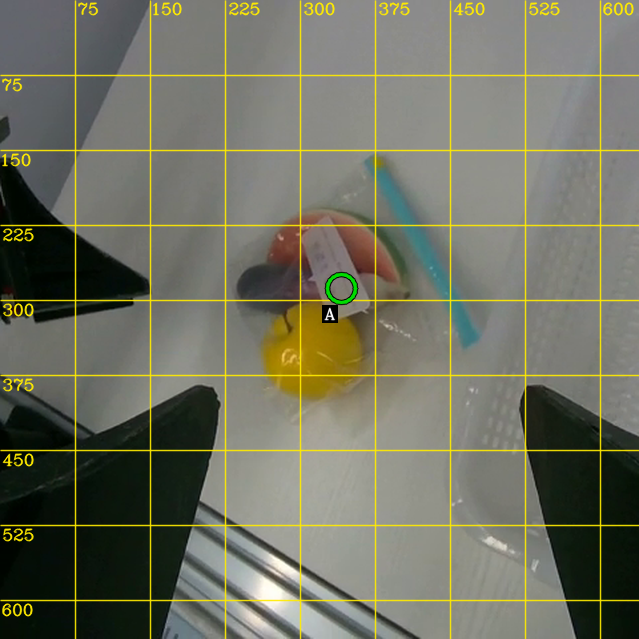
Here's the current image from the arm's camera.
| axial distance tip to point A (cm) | 21.7 |
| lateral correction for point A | left |
